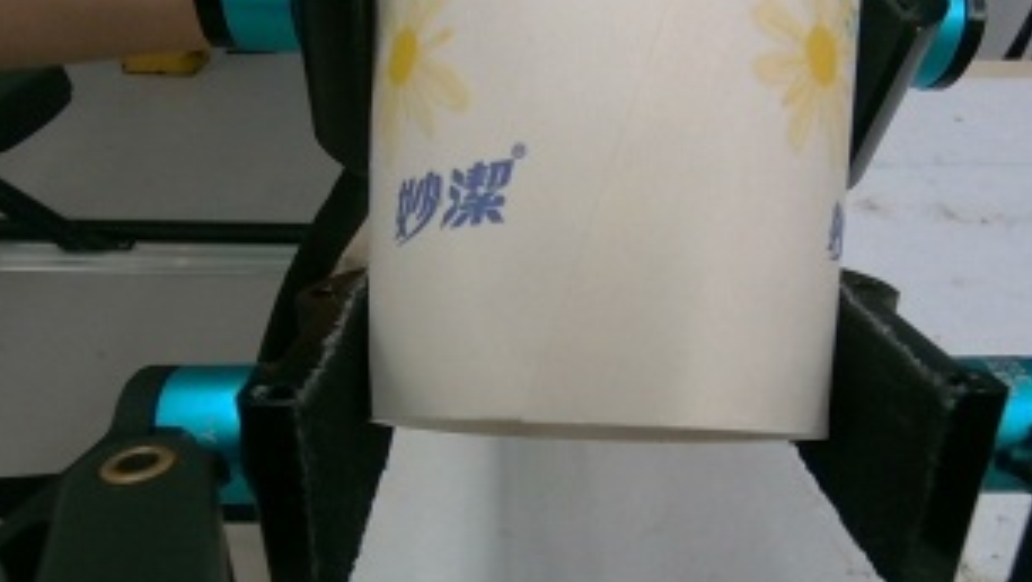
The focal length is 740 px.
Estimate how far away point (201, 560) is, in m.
0.06
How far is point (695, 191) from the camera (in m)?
0.07
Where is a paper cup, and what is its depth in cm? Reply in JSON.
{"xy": [614, 113], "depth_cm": 7.3}
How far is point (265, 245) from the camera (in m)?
1.42
